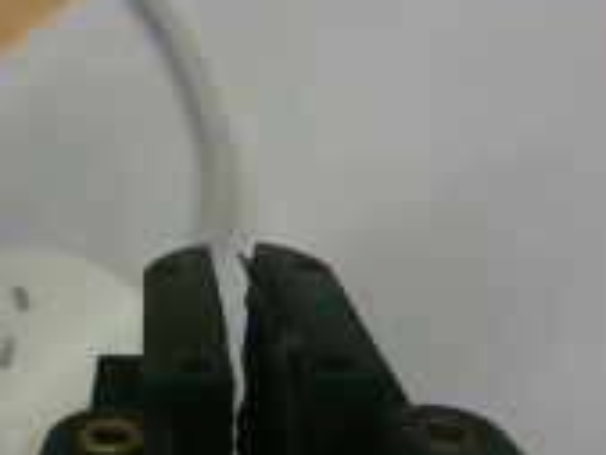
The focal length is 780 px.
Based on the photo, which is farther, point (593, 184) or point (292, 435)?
point (593, 184)

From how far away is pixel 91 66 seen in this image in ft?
0.842

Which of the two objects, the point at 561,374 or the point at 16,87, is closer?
the point at 561,374

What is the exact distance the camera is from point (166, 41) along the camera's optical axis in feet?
0.832

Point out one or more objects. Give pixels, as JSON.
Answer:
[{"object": "white cable", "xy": [199, 91]}]

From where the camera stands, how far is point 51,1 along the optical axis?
302 millimetres

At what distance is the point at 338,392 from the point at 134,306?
0.106 m

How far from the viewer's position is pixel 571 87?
0.741 feet

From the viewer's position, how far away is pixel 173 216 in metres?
0.220

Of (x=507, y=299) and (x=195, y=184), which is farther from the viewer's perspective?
(x=195, y=184)

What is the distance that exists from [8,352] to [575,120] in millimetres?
156

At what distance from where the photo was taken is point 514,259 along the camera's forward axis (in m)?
0.201

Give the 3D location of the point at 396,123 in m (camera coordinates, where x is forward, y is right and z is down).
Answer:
(0.228, 0.024, -0.028)

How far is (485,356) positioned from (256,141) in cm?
8.9

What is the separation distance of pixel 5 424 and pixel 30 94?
132mm

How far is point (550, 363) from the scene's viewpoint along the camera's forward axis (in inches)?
7.32

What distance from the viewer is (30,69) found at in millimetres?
260

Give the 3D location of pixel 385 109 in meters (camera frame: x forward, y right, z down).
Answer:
(0.231, 0.022, -0.033)
